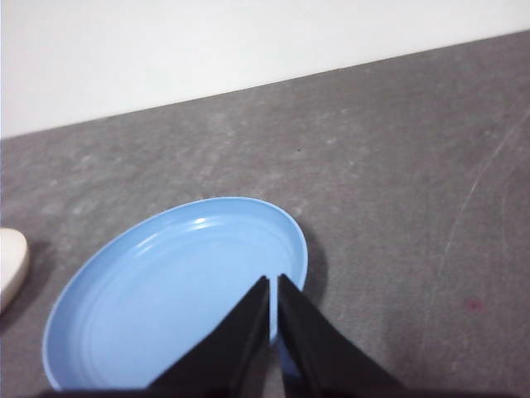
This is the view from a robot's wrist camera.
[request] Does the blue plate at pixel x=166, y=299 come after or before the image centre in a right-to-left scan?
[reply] after
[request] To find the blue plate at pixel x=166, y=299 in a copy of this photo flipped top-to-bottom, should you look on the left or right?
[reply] left
